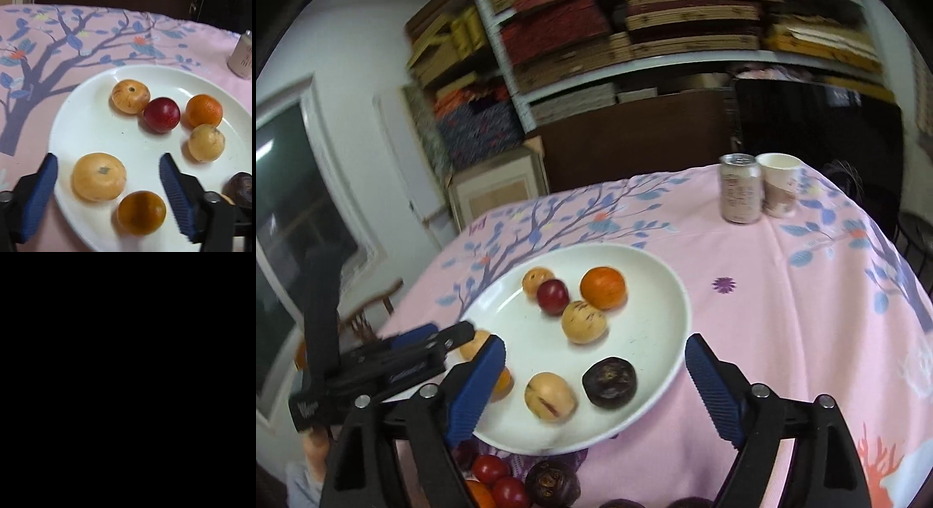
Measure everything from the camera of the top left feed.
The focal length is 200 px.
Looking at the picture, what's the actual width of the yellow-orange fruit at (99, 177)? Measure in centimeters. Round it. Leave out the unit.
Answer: 4
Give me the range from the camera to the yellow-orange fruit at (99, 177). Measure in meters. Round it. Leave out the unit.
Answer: 0.15
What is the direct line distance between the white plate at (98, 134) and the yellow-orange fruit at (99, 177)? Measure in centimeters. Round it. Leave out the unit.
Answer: 7
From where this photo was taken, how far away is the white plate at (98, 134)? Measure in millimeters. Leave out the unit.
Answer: 213
